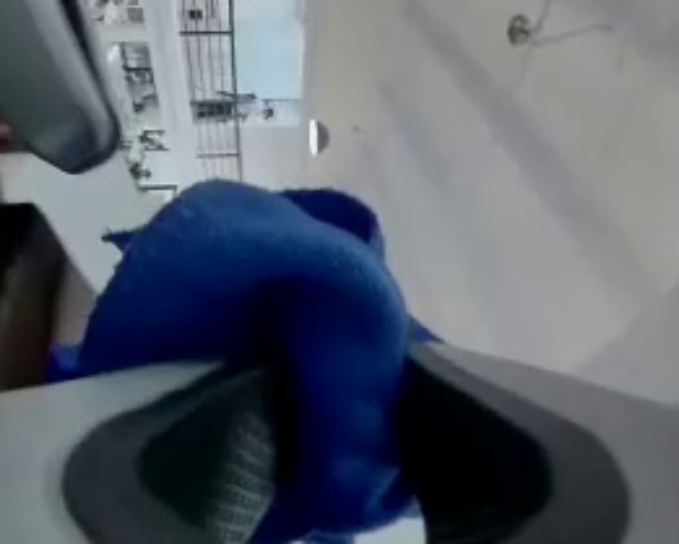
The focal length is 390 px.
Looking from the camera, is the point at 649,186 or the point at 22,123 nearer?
the point at 22,123

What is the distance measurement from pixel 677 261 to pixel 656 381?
5.373 ft

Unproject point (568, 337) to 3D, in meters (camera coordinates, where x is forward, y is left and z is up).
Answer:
(2.868, -1.731, -0.576)

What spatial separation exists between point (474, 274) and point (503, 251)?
56.4 cm

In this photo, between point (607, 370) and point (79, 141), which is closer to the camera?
point (79, 141)

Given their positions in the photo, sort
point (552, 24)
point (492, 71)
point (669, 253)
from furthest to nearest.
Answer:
point (492, 71) > point (552, 24) > point (669, 253)

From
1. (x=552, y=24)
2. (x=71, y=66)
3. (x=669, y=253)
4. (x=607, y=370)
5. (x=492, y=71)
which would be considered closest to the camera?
(x=71, y=66)

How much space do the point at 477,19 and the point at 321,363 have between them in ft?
12.576

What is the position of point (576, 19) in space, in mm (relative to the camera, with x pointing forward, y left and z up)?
(2021, -1641, 1608)

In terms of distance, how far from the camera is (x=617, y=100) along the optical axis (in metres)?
1.980

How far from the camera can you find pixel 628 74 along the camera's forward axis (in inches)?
72.68

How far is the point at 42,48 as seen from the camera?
0.247 feet

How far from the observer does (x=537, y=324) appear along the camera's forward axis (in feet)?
10.495

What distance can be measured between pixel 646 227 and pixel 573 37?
4.483 ft

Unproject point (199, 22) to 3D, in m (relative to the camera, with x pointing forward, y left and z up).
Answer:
(4.376, 1.962, 3.232)

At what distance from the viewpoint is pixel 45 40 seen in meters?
0.074

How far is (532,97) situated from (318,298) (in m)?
3.239

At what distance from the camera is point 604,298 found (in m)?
2.475

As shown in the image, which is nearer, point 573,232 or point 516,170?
point 573,232

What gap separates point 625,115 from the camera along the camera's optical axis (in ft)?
6.445

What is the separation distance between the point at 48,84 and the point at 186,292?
0.069 metres

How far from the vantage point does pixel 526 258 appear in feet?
10.373

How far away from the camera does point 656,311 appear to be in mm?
783
